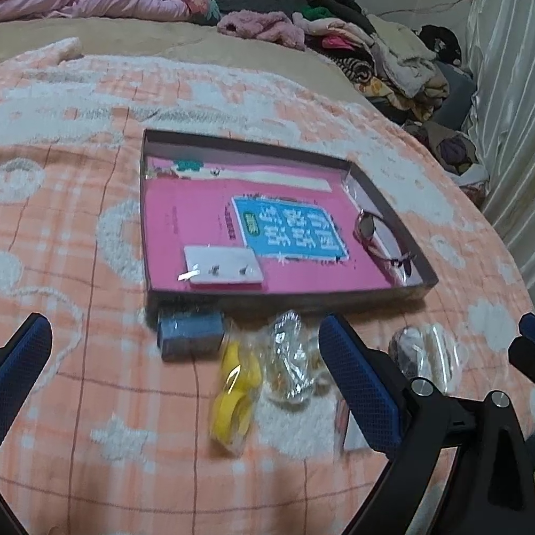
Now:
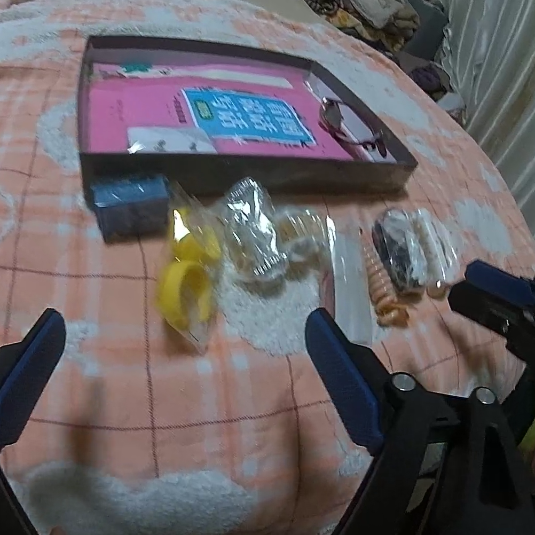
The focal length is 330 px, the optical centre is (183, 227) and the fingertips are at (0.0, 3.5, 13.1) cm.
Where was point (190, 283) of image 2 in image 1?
[238, 410]
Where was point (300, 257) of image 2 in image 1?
[325, 381]
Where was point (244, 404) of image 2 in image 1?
[266, 496]
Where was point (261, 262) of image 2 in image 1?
[293, 386]
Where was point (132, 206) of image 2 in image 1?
[192, 339]
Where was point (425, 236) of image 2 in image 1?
[435, 351]
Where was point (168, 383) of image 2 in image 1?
[209, 480]
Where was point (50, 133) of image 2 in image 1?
[109, 239]
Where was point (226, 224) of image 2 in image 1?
[267, 350]
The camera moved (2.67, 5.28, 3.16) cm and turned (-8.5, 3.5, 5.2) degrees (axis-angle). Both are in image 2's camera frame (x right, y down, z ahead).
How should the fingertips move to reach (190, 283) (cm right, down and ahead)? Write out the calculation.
In image 1: (238, 410)
Lens distortion: too large to triangulate
Depth by eye ≈ 16.0 cm
Right of the camera = (x − centre x) × depth ÷ focal length = (190 − 183) × 16.0 ÷ 330 = 0.3 cm
Down from the camera = (y − centre y) × depth ÷ focal length = (283 − 227) × 16.0 ÷ 330 = 2.7 cm
Offset = (right, down, depth) − fingertips = (0.3, 2.7, 16.0) − (0.0, 3.5, 13.1) = (0.3, -0.8, 2.9) cm
Is that point where the fingertips would close? no
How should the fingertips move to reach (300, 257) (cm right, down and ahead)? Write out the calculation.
In image 1: (325, 381)
Lens distortion: too large to triangulate
Depth by eye ≈ 19.5 cm
Right of the camera ≈ 7.3 cm
Down from the camera ≈ 1.8 cm
Offset = (right, down, depth) − fingertips = (7.3, 1.8, 19.5) − (0.0, 3.5, 13.1) = (7.3, -1.7, 6.4) cm
Is that point where the fingertips would close? no
